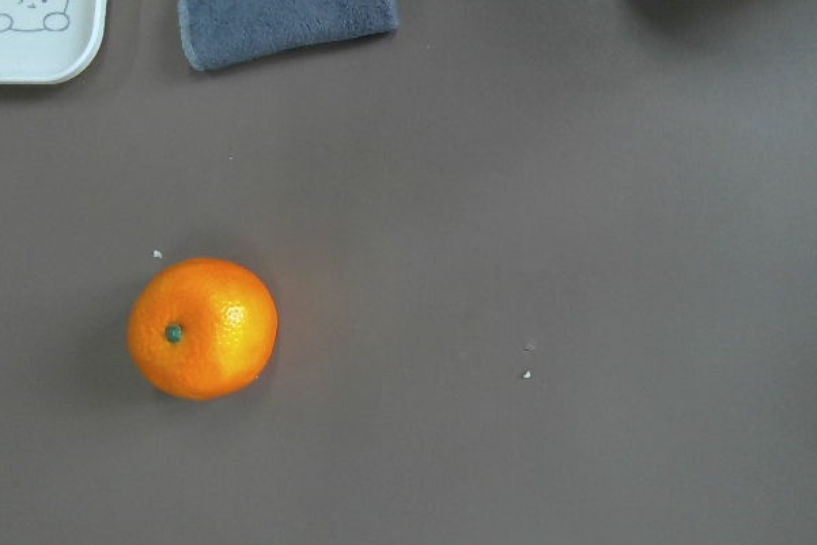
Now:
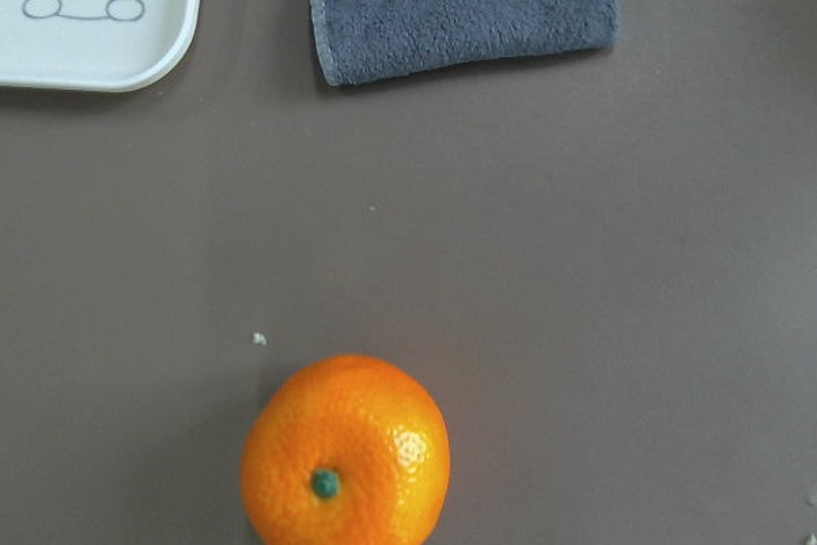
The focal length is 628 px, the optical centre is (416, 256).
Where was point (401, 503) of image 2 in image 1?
[220, 343]
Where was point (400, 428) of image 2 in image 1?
[222, 298]
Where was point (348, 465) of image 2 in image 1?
[187, 321]
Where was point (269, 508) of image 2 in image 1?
[140, 351]
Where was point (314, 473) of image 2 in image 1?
[166, 327]
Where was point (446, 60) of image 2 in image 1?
[274, 48]
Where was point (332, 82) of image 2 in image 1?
[198, 68]
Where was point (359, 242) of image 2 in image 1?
[222, 182]
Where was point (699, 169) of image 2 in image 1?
[454, 117]
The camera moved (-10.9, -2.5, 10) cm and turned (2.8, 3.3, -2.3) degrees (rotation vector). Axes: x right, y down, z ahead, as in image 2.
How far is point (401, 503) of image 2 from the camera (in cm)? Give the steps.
Same point in image 1: (220, 343)
Lens distortion: small
With the camera's turn undone = (220, 343) rotated by (-2.8, -3.3, 2.3) degrees = (174, 368)
Shift in x = 174 - 401 = -227 px
Pixels from centre = 174 - 416 = -242 px
Depth = (focal length × move right - pixels from centre × move ahead) / shift = (628 × (-10.9) - (-242) × 10) / (-227) = (-6845.2 - (-2420)) / (-227) = -4425.2 / (-227) = 19.5 cm
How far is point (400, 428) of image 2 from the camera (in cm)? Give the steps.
Same point in image 1: (222, 298)
Lens distortion: small
With the camera's turn undone = (222, 298) rotated by (-2.8, -3.3, 2.3) degrees = (178, 321)
Shift in x = 178 - 400 = -222 px
Pixels from centre = 178 - 416 = -238 px
Depth = (focal length × move right - pixels from centre × move ahead) / shift = (628 × (-10.9) - (-238) × 10) / (-222) = (-6845.2 - (-2380)) / (-222) = -4465.2 / (-222) = 20.1 cm
